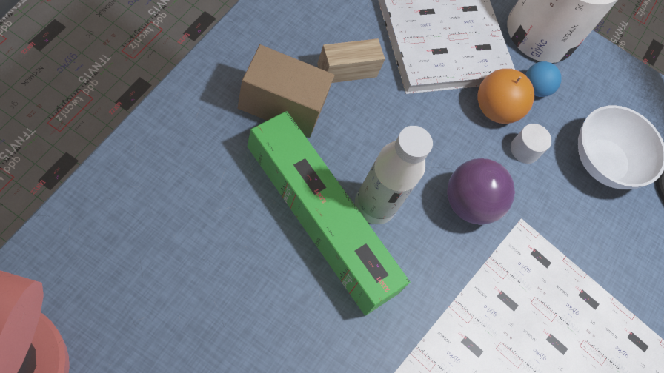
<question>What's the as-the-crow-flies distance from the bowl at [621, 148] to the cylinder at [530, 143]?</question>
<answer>About 5.0 inches.</answer>
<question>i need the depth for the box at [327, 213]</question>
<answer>About 27.7 inches.</answer>
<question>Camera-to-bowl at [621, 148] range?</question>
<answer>About 33.3 inches.</answer>
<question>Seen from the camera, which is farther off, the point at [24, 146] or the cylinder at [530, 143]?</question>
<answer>The point at [24, 146].</answer>
